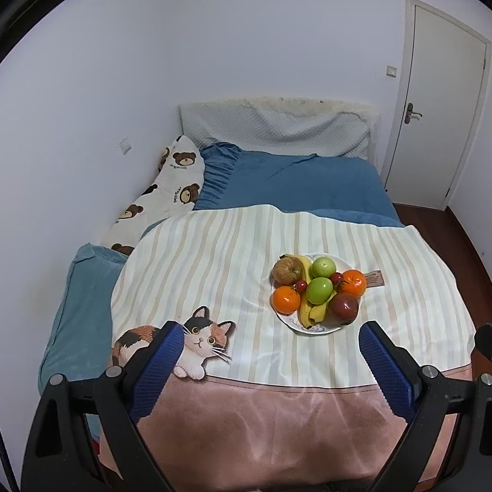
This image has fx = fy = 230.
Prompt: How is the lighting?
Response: The room is lit by soft, fairly even light.

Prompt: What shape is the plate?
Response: Round

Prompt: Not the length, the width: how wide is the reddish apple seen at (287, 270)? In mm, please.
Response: 71

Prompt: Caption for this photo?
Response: A gripper reaches toward a plate of assorted fruit on a bed with a striped cover.

